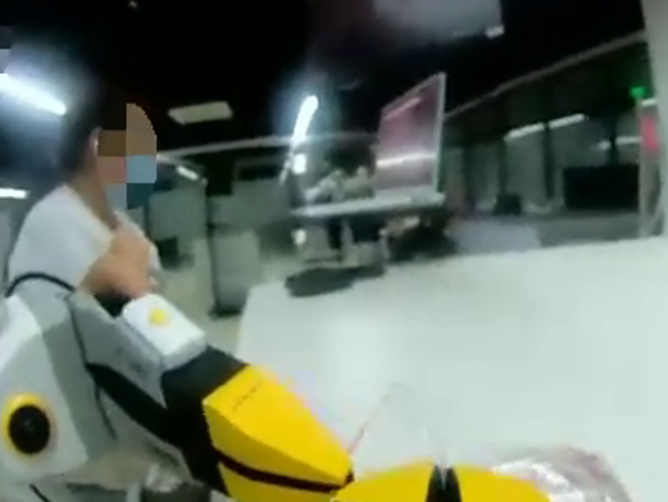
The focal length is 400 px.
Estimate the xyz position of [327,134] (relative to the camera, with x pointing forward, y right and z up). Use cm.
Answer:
(427.8, -10.9, 126.5)

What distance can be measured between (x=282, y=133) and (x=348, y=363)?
4.20 meters

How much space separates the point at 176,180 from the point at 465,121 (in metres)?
3.36

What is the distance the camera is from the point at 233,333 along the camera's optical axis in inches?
121.05

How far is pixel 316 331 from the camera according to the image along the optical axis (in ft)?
1.39

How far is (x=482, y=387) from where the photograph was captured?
25.0cm

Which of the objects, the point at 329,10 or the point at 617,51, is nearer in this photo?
the point at 329,10

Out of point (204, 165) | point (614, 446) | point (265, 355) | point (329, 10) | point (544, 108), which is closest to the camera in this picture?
point (614, 446)

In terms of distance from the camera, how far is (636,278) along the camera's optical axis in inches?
18.51

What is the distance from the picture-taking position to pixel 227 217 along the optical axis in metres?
3.90

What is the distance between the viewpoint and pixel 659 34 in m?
1.92

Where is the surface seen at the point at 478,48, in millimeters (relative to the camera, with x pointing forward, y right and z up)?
(654, 250, 392)

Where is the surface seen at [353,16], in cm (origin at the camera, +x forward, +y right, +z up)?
(85.1, 1.6, 56.7)

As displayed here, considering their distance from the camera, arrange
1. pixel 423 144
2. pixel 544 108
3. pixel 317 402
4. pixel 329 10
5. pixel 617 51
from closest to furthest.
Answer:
pixel 317 402, pixel 423 144, pixel 329 10, pixel 617 51, pixel 544 108

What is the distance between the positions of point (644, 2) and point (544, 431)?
3.51 metres

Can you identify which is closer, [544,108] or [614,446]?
[614,446]

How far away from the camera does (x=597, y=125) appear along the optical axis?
280.9 centimetres

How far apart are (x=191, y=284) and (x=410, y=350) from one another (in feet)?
12.84

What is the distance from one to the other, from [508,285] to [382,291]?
0.18m

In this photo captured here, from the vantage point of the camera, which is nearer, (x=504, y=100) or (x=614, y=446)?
(x=614, y=446)

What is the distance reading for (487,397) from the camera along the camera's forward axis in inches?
9.28

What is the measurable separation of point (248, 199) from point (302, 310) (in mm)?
3785

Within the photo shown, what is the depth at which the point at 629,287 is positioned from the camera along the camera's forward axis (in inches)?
16.89
